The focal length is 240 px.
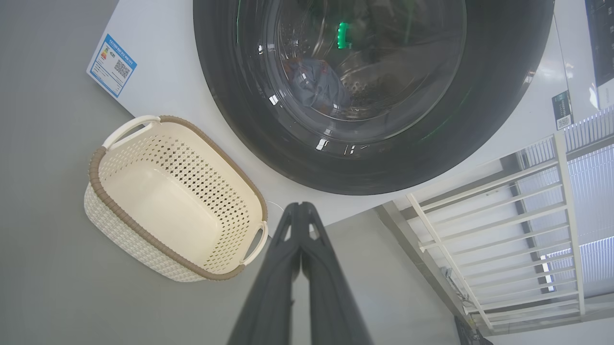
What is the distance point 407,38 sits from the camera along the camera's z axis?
390 millimetres

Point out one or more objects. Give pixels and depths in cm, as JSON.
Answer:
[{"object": "white railing", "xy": [499, 201], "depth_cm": 141.2}]

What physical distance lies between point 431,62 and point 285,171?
0.316m

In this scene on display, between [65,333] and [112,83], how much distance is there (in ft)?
1.434

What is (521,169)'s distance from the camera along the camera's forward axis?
127.9 cm

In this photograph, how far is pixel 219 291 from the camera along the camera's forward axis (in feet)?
1.605

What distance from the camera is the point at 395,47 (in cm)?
41.2

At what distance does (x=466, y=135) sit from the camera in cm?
35.0

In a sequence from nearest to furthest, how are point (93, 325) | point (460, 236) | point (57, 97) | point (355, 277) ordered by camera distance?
point (93, 325) → point (57, 97) → point (355, 277) → point (460, 236)

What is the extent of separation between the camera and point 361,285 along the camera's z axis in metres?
1.001

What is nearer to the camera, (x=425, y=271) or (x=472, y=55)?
(x=472, y=55)

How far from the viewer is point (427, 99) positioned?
15.08 inches

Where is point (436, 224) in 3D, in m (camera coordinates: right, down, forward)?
(0.913, 0.403, 1.642)

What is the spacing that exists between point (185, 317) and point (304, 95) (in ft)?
1.573

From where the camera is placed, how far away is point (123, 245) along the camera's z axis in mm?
355

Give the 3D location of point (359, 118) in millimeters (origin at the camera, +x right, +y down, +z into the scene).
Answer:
(104, -99, 465)

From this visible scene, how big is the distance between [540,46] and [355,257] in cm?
99.0

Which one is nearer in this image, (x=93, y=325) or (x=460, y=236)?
(x=93, y=325)
